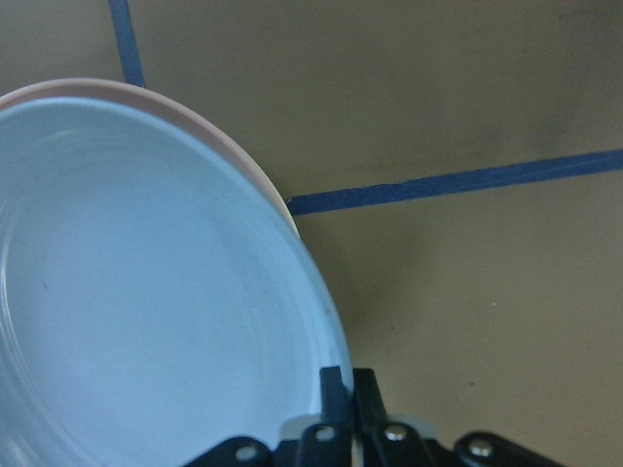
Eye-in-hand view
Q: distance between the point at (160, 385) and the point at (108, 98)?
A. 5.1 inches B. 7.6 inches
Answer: A
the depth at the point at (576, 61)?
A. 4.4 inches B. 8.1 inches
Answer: B
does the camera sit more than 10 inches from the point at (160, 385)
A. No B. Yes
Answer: A
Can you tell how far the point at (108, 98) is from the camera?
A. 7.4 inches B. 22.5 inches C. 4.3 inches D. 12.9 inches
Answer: A
